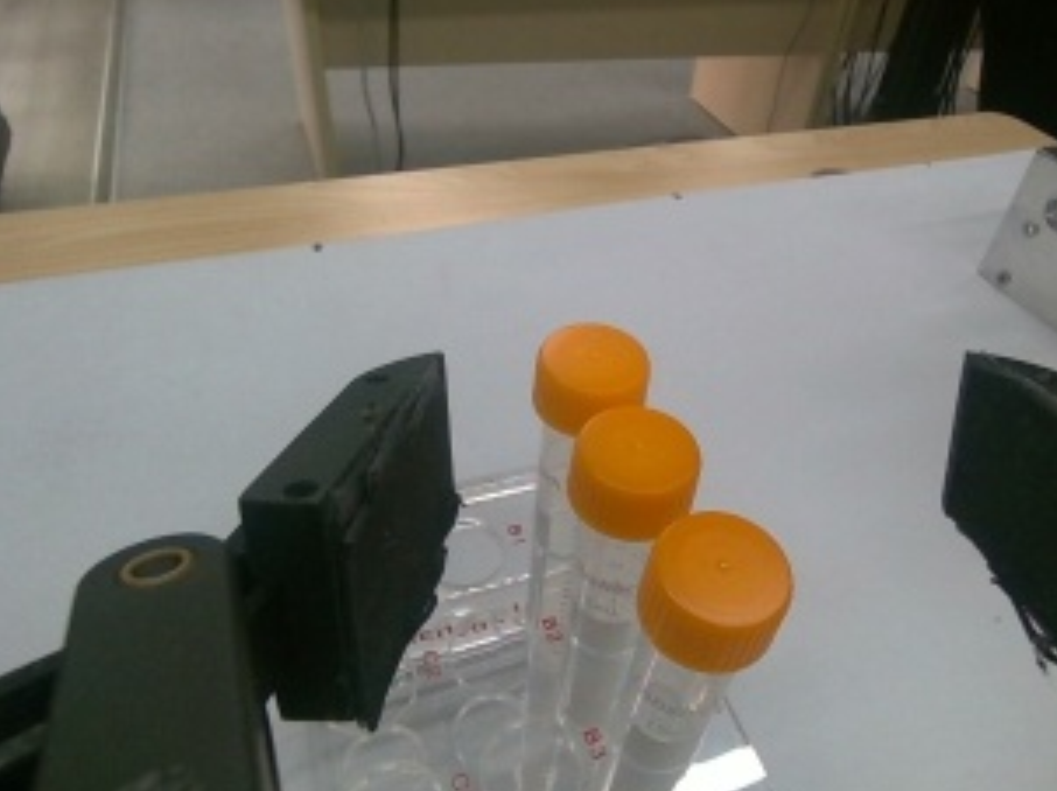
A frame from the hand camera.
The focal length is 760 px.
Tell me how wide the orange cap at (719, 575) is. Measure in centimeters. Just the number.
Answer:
1.9
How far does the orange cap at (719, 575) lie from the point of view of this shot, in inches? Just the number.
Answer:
4.2
